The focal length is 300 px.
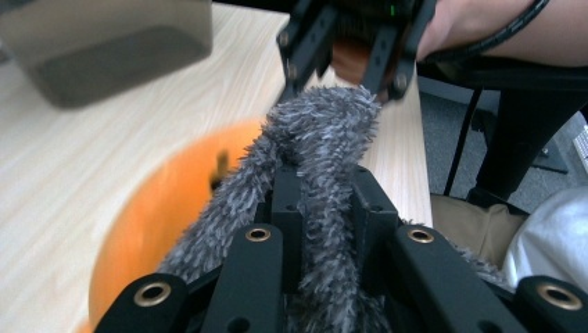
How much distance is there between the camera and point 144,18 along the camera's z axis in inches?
11.83

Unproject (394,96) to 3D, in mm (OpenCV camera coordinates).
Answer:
(56, -39, 168)

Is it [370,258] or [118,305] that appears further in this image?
[370,258]

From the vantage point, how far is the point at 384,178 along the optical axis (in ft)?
0.90

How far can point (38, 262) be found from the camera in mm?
205

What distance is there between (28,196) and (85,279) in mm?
98

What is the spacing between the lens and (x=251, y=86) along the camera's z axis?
0.36 metres

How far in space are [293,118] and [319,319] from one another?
0.07m

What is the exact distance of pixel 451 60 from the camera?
30.0 cm

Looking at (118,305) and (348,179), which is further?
(348,179)

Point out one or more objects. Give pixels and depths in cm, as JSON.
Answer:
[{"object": "shaggy cloth", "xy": [312, 172], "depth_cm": 9.3}]

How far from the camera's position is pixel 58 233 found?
0.723ft

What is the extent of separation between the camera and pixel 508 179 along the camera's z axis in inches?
18.43

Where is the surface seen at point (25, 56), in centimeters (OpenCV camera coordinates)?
(-23.1, -9.5, 25.8)

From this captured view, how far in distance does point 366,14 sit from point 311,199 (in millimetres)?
136

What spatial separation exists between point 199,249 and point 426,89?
5.231 feet

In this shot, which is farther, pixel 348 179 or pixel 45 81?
pixel 45 81

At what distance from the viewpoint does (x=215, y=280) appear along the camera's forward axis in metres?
0.07
